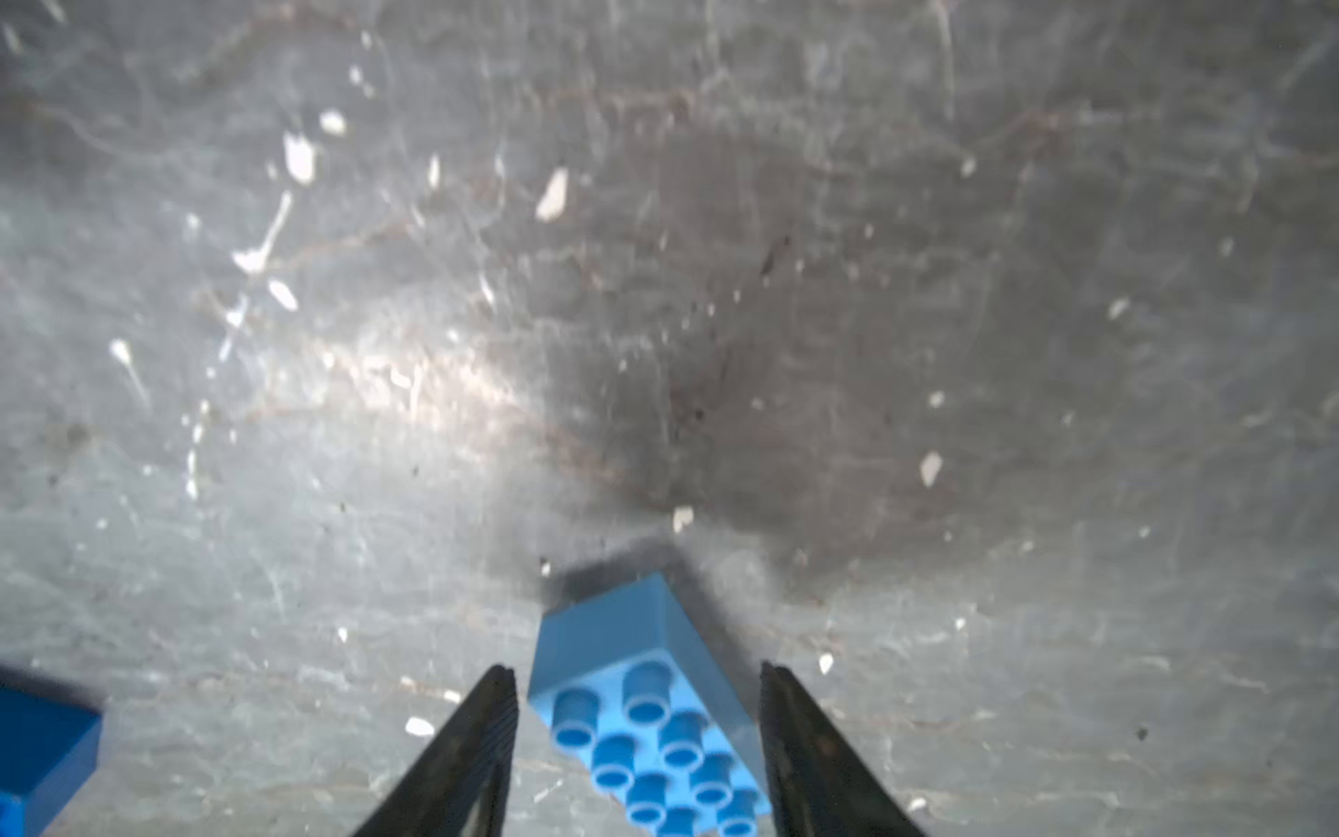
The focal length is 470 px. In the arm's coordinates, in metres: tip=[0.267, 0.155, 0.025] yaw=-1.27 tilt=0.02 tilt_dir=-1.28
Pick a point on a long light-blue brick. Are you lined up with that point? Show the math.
Long light-blue brick: at (646, 695)
Where the gripper would land: (649, 687)
Error right in the picture ≈ -0.001 m
Error up in the picture ≈ 0.004 m
Picture right, in the arm's axes = (cos(yaw), sin(yaw)) = (cos(-1.27), sin(-1.27)) = (0.296, -0.955)
Picture up, in the arm's axes = (-sin(yaw), cos(yaw)) = (0.955, 0.296)
Move = error right * picture right + error up * picture up = -0.001 * (0.296, -0.955) + 0.004 * (0.955, 0.296) = (0.004, 0.002) m
New position = tip + move = (0.267, 0.155) + (0.004, 0.002) = (0.271, 0.157) m
Length of the move = sqrt(0.004^2 + 0.002^2) = 0.004 m
Lined up (within 0.02 m)? 0.004 < 0.02, so yes
